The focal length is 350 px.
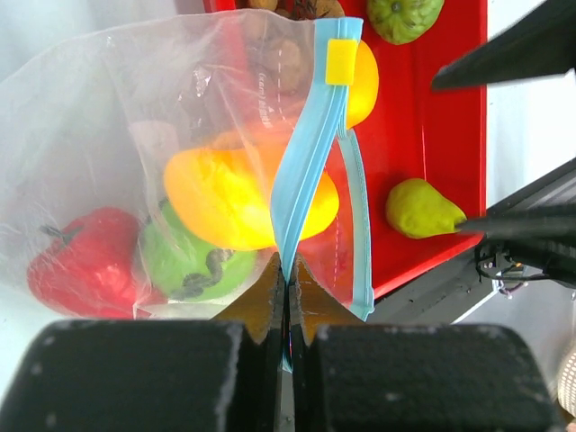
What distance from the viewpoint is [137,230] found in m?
0.283

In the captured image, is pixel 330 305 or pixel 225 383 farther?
pixel 330 305

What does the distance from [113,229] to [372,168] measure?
0.917 ft

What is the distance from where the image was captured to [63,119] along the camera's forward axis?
0.843ft

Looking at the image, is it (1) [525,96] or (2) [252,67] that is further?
(1) [525,96]

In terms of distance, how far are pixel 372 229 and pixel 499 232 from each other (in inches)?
11.07

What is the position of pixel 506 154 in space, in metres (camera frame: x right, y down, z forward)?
(0.341, -0.089, 0.547)

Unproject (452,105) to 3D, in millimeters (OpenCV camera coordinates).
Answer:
(190, -123, 408)

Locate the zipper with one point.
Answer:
(301,172)

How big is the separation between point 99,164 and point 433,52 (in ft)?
1.220

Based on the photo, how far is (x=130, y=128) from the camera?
27.6cm

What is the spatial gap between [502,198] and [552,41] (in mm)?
480

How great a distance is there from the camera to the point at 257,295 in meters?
0.096

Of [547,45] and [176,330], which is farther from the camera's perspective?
[547,45]

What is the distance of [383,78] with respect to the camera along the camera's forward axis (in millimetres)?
394

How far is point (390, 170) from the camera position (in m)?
0.427

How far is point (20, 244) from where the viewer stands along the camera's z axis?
0.843 ft

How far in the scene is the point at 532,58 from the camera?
0.163 meters

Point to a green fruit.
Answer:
(181, 261)
